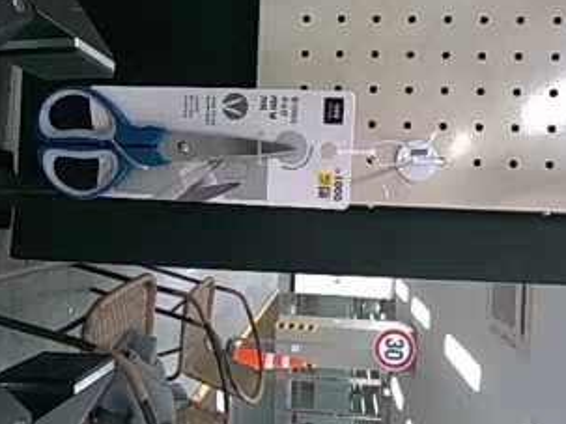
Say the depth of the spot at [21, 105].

38.2 cm

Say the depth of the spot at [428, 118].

33.6 cm

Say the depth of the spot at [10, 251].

39.7 cm

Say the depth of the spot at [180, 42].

37.4 cm

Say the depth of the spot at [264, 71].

35.3 cm

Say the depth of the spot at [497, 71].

32.7 cm

